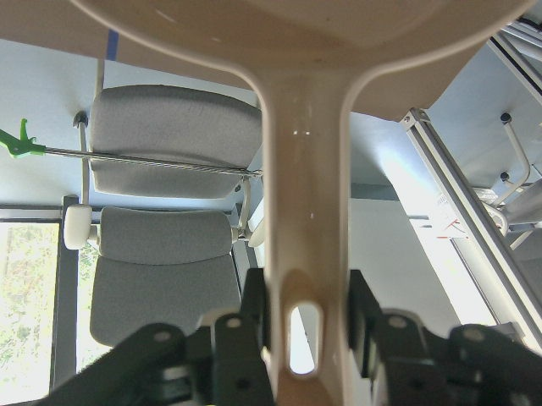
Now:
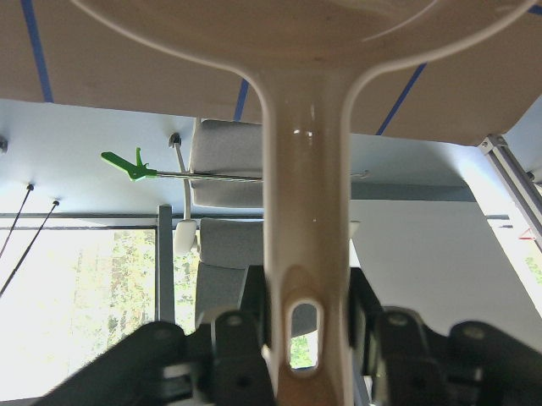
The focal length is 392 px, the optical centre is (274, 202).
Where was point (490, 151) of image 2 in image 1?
[412, 127]
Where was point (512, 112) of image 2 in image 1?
[435, 83]
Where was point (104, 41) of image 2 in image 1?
out of view
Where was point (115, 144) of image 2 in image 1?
[6, 120]
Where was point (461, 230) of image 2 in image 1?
[385, 228]
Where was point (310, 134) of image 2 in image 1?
moved
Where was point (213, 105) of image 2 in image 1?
[75, 29]
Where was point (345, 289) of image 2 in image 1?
on the gripper
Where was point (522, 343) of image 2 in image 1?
on the gripper
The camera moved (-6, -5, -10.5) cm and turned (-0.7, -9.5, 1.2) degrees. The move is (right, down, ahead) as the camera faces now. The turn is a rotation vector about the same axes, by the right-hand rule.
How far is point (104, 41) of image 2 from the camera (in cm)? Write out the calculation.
In image 1: out of view, so can't triangulate
Depth by eye: about 44.2 cm
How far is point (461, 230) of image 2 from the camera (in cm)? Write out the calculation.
In image 1: (385, 228)
Lens distortion: small
Corrected for the turn = (385, 228) rotated by (0.7, 9.5, -1.2) degrees = (460, 222)
Disparity in y = 222 - 230 = -8 px, too small to triangulate
Depth by eye: about 201.3 cm
